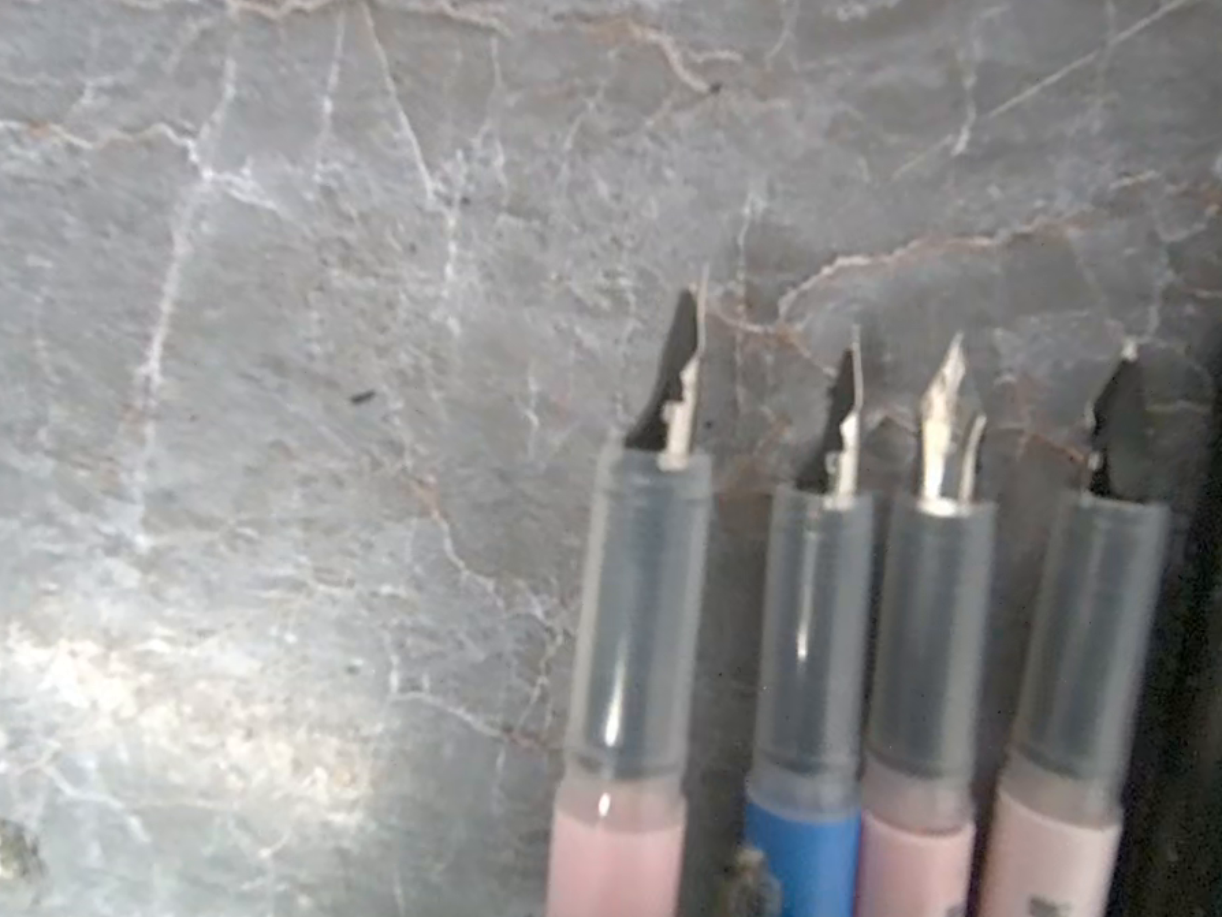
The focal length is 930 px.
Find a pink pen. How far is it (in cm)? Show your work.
Position in the image: (618, 824)
Opposite edges: (558, 793), (683, 807)
Size in the image = √((683 - 558)² + (807 - 793)²) = 126 px
Actual size ≈ 1.2 cm
Distance = focal length · actual size / size in the image = 930 · 1.2 / 126 = 8.9 cm
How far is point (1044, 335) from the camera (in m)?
0.099
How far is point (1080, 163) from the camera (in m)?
0.097
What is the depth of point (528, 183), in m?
0.097
